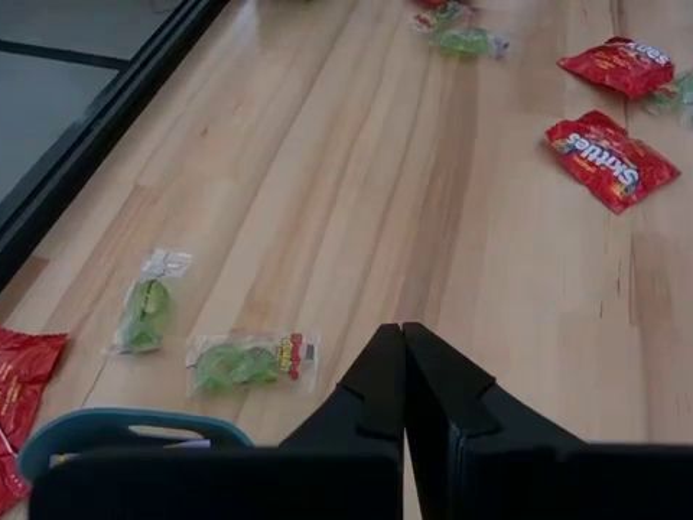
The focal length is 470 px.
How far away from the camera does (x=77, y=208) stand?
0.337 m

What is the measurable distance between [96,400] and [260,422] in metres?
0.094

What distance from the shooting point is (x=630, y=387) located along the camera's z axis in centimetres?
24.9

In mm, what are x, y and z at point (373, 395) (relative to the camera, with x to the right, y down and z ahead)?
(4, 20, 71)

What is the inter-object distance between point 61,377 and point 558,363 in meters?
0.281

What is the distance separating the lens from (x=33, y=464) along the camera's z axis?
7.50 inches

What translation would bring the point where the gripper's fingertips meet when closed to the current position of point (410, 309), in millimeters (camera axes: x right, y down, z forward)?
(27, 10, 171)

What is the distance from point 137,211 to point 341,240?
0.486ft

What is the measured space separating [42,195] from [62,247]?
0.133ft

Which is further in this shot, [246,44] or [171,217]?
[246,44]

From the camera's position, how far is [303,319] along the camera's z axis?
28.0 centimetres

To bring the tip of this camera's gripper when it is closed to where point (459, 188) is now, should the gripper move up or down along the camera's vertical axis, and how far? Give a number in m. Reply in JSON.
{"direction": "up", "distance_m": 0.071}

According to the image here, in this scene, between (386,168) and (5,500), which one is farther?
(386,168)

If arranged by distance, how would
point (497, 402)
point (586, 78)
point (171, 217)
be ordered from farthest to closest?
point (586, 78) → point (171, 217) → point (497, 402)

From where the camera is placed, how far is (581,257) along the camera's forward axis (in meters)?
0.296

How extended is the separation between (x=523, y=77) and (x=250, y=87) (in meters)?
0.235

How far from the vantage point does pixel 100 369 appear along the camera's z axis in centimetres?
26.8

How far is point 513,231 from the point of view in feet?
1.016

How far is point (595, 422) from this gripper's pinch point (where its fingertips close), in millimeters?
188

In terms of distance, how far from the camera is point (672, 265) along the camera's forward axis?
291 millimetres

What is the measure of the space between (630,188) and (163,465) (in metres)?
0.357

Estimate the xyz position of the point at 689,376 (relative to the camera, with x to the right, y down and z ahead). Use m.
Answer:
(0.188, 0.064, 0.251)

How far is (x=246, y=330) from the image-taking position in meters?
0.278

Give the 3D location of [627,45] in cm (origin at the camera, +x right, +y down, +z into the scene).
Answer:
(23.5, -18.0, 38.7)

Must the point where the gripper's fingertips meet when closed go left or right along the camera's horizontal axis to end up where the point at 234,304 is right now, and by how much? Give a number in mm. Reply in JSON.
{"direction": "left", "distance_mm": 80}

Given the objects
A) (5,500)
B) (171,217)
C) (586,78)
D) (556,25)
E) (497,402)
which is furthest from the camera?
(556,25)
